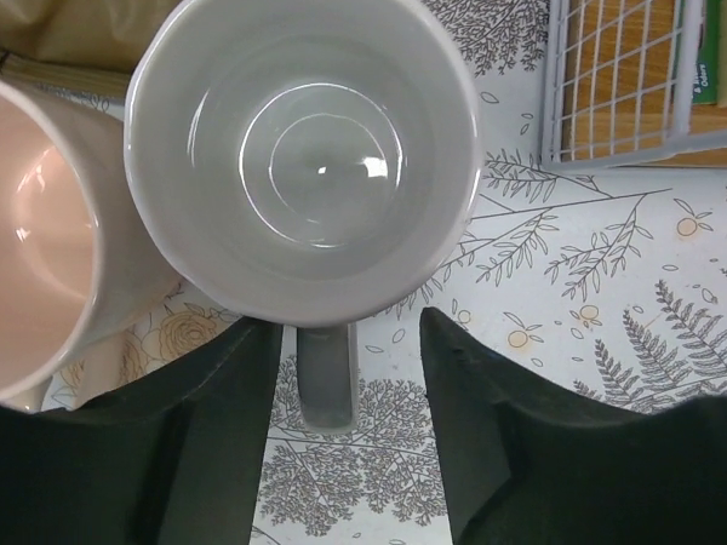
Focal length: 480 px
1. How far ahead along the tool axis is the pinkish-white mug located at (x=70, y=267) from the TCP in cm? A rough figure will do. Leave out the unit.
5
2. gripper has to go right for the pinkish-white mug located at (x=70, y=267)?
no
